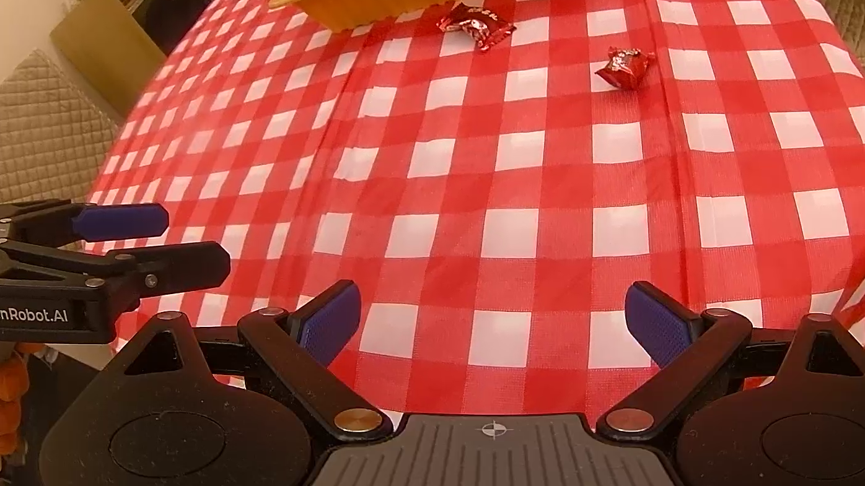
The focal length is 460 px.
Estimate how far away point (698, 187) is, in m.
0.223
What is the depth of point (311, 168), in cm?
31.3
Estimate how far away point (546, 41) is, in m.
0.322
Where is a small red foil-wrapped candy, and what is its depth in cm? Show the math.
Position in the image: (626, 67)
Endpoints: (609, 56), (644, 76)
Span in pixels = sqrt((644 - 609)^2 + (76 - 56)^2) = 40 px
True span ≈ 2.4 cm
Distance from the camera = focal length * true span / span in pixels = 460 * 2.4 / 40 = 27.6 cm
